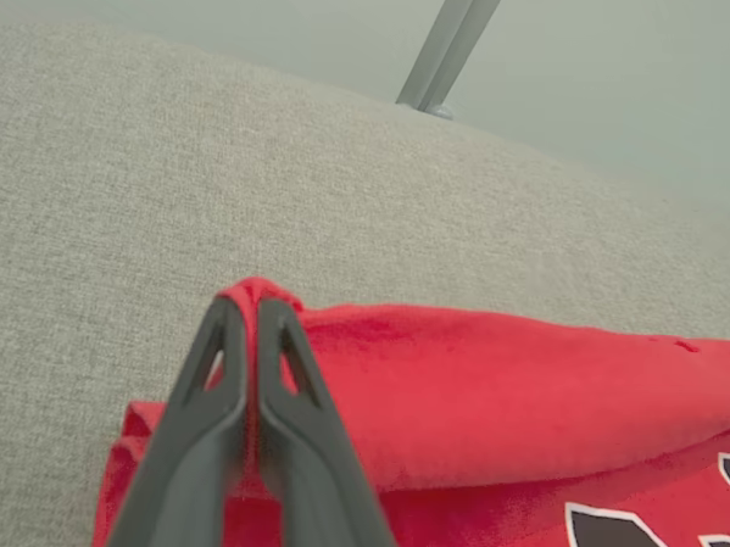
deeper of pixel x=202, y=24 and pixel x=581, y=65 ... pixel x=581, y=65
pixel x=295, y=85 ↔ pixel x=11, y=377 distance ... 27.0cm
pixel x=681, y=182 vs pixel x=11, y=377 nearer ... pixel x=11, y=377
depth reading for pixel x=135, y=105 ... 27.0cm
